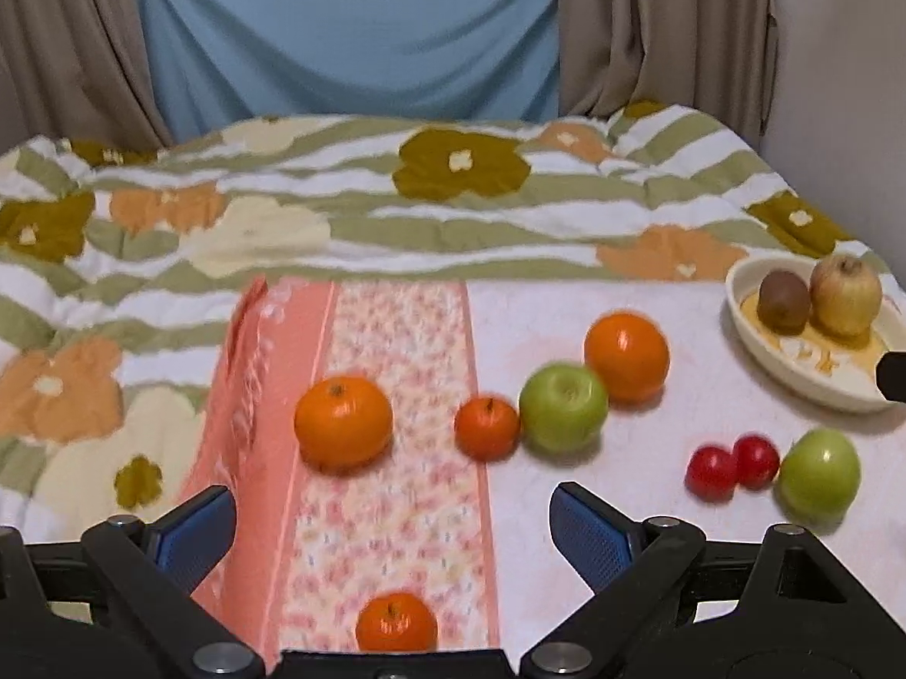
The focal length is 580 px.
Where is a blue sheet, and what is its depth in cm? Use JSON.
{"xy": [349, 14], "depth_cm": 136.1}
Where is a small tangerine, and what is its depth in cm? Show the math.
Position in the image: (485, 427)
Opposite edges: (486, 394), (486, 463)
Size in the image = 463 - 394 = 69 px
True size ≈ 4.1 cm
Depth = focal length * true size / size in the image = 580 * 4.1 / 69 = 34.5 cm
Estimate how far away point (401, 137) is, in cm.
114.5
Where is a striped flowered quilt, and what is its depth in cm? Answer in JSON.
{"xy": [372, 214], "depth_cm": 98.0}
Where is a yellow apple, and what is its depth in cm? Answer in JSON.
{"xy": [846, 296], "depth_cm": 36.4}
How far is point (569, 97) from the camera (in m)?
1.374
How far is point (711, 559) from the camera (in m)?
0.089
